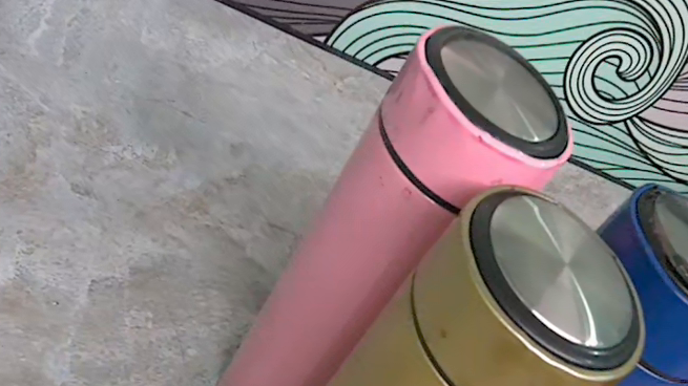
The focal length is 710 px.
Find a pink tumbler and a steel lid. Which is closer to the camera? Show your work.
Pink tumbler: at (466, 130), depth ≈ 22.0 cm
Steel lid: at (558, 283), depth ≈ 18.8 cm
Depths: 18.8 < 22.0
Closer: steel lid
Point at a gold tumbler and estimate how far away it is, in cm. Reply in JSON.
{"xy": [508, 331], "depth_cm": 17.8}
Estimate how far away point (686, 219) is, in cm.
24.7
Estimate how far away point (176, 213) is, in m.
0.43
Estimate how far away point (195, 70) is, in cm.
51.5
